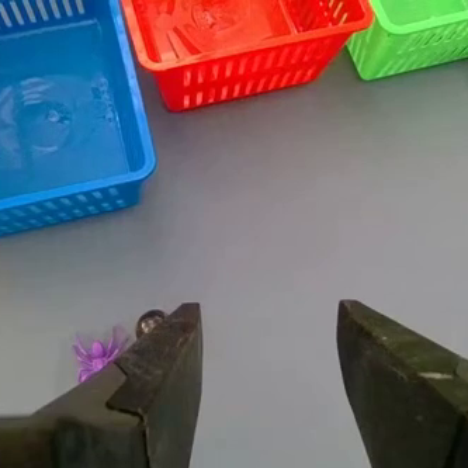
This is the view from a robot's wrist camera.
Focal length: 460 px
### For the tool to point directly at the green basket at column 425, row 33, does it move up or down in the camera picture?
Up

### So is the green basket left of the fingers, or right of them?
Right

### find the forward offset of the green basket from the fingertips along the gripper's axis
Approx. 15.1 centimeters

